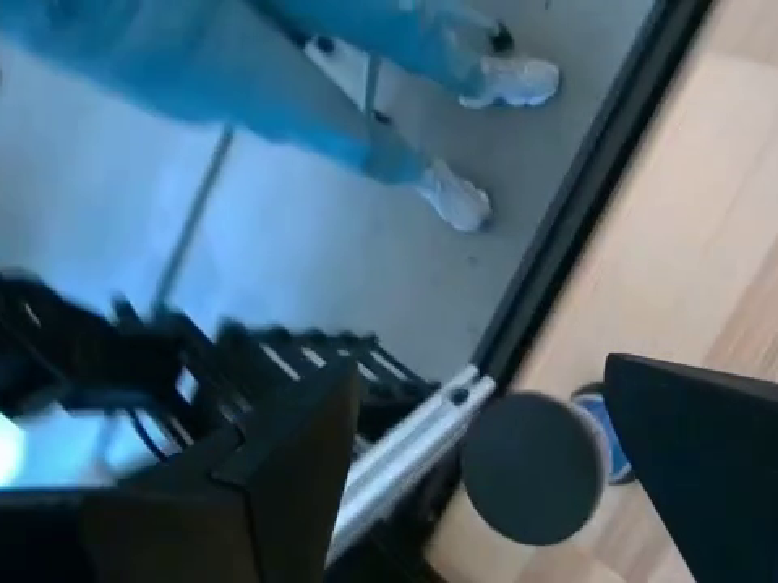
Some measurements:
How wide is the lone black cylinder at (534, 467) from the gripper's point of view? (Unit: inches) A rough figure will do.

2

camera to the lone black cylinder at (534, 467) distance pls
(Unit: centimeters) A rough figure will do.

16

